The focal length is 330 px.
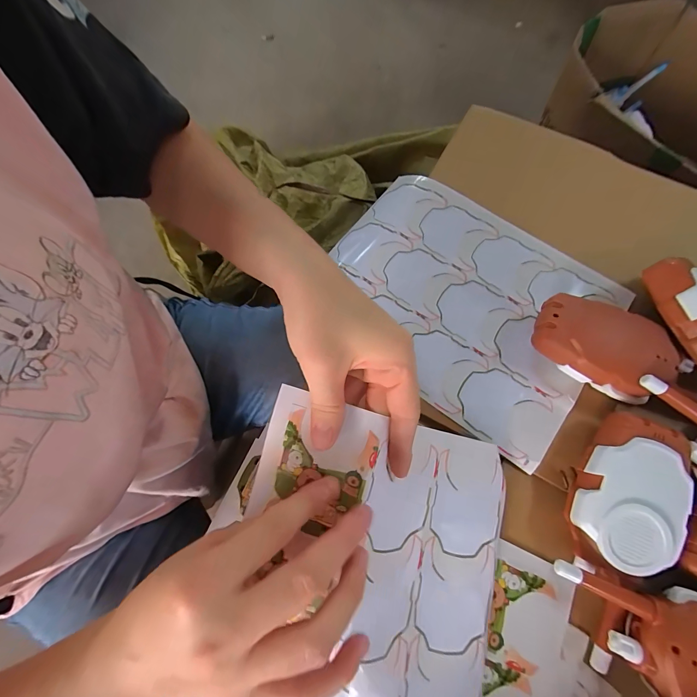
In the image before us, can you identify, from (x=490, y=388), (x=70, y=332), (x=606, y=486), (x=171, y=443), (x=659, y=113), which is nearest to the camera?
(x=70, y=332)

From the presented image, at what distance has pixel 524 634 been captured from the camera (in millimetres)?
223

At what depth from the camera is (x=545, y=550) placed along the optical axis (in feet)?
0.786

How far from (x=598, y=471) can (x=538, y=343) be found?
0.102 m

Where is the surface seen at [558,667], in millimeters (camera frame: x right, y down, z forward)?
(145, 219, 217)

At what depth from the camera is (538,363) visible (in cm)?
27.8

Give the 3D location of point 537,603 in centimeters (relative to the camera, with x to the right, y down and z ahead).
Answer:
(13.6, 18.3, 22.8)

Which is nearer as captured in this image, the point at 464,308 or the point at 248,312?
the point at 464,308

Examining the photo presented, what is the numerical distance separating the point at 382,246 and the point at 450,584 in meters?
0.284

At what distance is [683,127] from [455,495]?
86.7 cm

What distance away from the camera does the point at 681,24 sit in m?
0.541

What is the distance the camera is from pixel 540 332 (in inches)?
10.42

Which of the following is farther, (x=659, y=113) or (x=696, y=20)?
(x=659, y=113)

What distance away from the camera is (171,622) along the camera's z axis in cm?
14.4

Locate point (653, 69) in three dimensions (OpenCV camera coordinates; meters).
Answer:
(0.567, -0.517, 0.603)

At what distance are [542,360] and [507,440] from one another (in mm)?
76

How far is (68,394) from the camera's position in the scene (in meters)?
0.179

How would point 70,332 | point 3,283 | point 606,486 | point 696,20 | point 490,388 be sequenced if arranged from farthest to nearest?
point 696,20 → point 490,388 → point 606,486 → point 70,332 → point 3,283

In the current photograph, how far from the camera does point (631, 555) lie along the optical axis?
0.210 meters

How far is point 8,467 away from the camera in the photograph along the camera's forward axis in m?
0.160

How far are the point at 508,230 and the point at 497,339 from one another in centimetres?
11.7

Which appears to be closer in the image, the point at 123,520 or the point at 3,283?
the point at 3,283

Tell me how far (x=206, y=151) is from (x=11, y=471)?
0.783 feet
